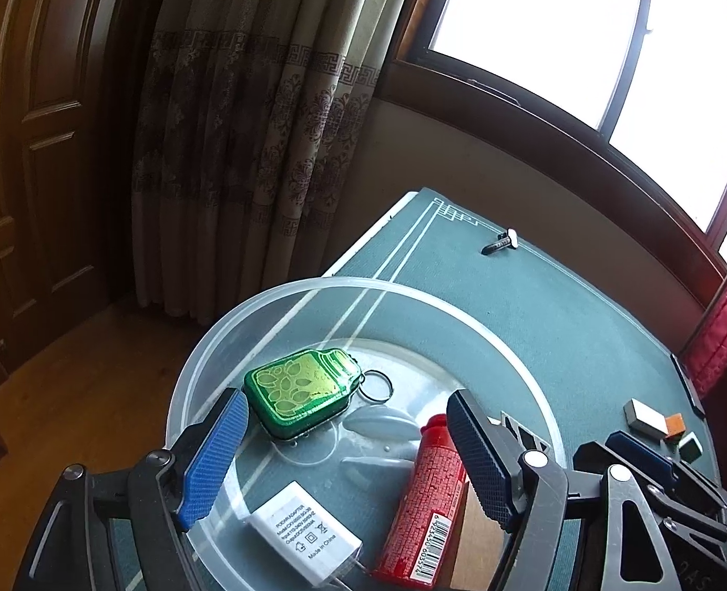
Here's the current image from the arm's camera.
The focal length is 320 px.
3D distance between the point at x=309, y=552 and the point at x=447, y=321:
183mm.
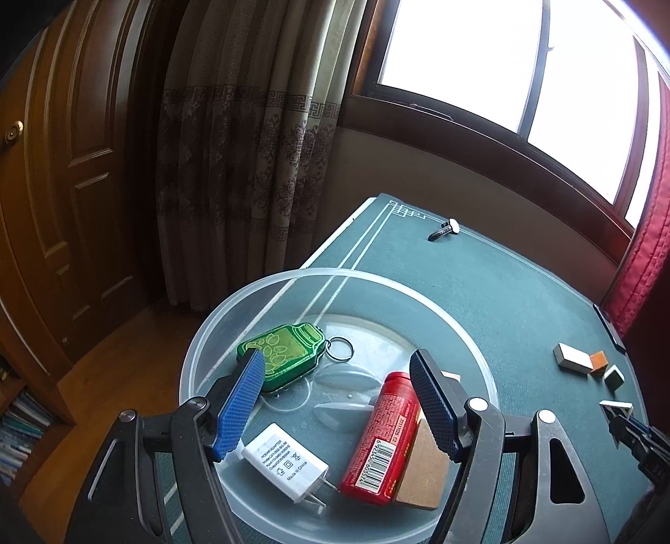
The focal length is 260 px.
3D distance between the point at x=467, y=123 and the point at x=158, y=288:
1448mm.
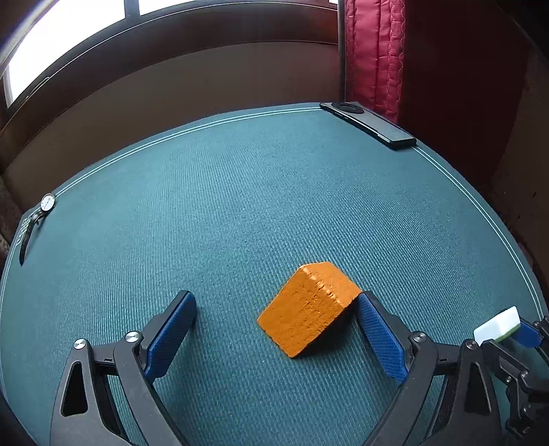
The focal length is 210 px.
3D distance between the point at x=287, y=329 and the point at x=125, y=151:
335mm.
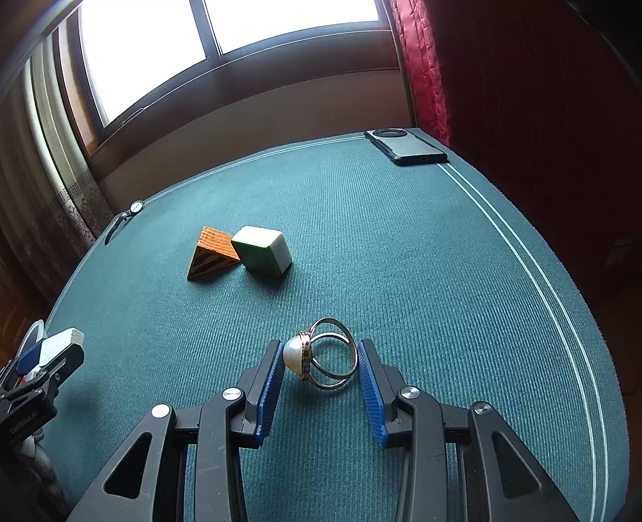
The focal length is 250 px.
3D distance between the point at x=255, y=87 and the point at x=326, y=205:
485mm.
